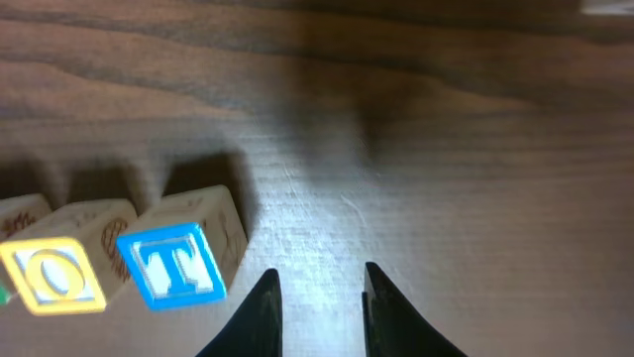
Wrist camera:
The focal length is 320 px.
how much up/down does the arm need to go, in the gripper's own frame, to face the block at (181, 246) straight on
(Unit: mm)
Up: 9 mm
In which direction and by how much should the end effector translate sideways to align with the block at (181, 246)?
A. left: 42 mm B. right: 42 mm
A
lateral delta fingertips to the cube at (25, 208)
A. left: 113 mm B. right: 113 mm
A
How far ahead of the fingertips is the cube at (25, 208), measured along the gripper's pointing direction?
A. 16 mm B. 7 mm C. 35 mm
C
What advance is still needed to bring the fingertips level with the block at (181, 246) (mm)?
11 mm
